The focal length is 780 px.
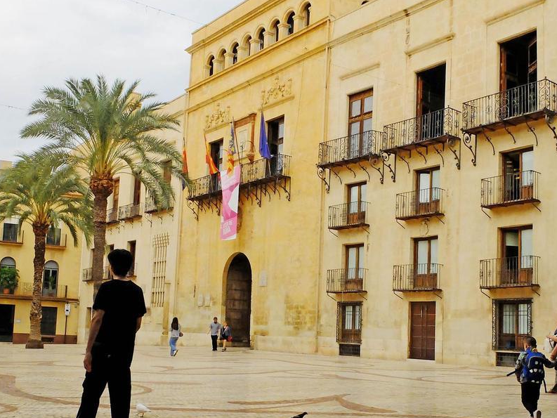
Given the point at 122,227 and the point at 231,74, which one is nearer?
the point at 231,74

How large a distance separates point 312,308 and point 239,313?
7427 millimetres

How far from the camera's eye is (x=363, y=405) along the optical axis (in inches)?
433

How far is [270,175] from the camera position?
34678 mm

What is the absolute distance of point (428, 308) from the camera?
27440mm

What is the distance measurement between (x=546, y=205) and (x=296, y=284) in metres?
12.3

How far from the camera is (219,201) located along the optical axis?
128 feet

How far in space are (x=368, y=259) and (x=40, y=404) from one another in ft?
68.1

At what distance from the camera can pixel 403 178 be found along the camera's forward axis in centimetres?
2897

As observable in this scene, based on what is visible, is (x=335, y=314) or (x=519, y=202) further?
(x=335, y=314)

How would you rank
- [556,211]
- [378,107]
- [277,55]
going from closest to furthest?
[556,211], [378,107], [277,55]

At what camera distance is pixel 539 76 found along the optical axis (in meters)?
24.7

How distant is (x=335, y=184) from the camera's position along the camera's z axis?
32.0 meters

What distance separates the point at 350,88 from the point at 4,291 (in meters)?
32.0

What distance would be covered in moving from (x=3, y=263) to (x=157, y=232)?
1598cm

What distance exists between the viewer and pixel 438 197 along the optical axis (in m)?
27.5

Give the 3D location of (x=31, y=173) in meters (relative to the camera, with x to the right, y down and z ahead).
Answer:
(-9.23, -1.31, 29.42)

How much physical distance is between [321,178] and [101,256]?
9.56m

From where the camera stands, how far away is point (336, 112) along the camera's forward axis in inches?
1293

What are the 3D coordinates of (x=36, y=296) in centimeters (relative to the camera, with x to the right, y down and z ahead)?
(-1052, 378, 3420)

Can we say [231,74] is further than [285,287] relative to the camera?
Yes

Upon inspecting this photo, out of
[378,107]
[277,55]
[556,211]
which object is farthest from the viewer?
[277,55]

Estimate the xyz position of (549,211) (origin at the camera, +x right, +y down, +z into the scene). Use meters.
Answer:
(8.28, 0.06, 23.71)
